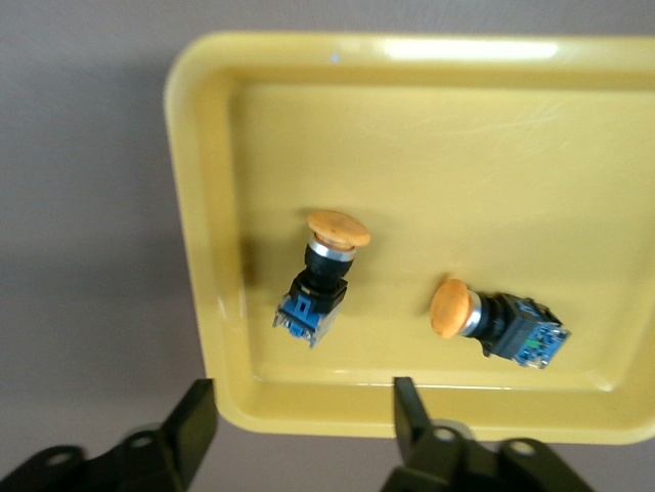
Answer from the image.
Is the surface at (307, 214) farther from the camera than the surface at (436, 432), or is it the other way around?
surface at (307, 214)
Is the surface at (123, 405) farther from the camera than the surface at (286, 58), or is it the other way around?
surface at (123, 405)
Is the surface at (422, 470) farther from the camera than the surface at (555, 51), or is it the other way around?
surface at (555, 51)
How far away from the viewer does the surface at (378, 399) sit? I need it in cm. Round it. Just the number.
30
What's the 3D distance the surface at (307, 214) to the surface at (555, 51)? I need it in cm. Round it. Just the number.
15
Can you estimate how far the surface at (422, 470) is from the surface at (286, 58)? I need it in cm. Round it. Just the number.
18
